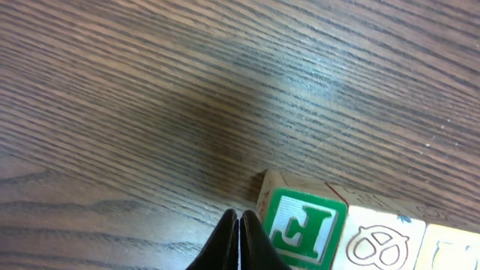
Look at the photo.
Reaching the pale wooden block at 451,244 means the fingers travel 8 cm right, 0 cm down and 1 cm back.
